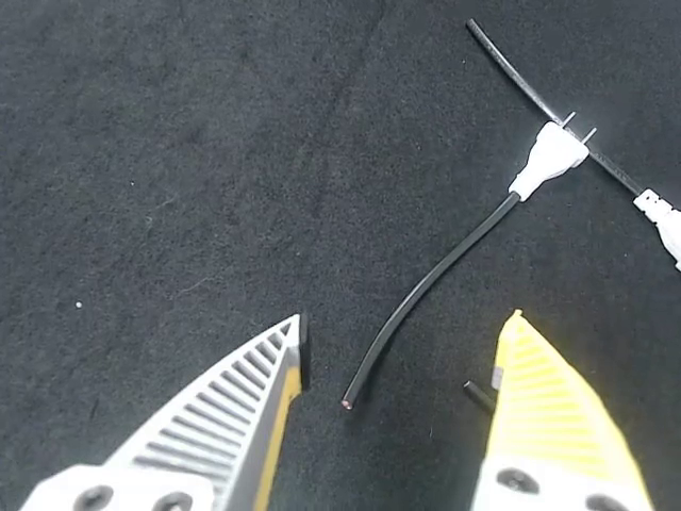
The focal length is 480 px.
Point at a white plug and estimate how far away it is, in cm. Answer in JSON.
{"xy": [548, 160], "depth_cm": 22.8}
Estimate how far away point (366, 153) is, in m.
0.228
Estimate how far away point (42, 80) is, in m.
0.222
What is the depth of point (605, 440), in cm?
8.4
